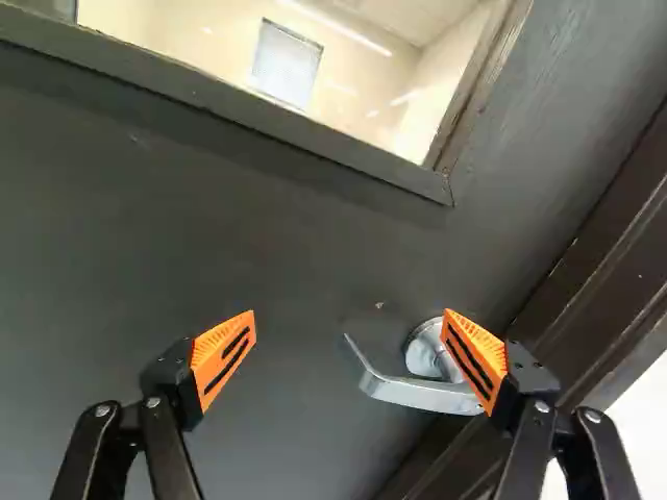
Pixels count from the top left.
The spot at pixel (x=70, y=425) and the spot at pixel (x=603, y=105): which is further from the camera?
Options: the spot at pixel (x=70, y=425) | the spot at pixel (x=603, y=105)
the spot at pixel (x=70, y=425)
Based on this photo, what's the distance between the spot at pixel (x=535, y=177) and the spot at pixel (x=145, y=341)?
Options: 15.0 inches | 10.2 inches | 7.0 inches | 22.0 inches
15.0 inches
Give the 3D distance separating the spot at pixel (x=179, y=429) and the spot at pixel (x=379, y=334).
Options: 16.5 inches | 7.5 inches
7.5 inches
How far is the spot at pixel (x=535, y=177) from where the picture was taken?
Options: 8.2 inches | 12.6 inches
8.2 inches
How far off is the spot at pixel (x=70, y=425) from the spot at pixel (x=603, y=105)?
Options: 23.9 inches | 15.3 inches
23.9 inches
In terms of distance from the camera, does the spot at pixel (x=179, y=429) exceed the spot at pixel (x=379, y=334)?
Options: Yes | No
No
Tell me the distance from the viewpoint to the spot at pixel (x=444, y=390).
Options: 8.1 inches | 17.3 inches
8.1 inches
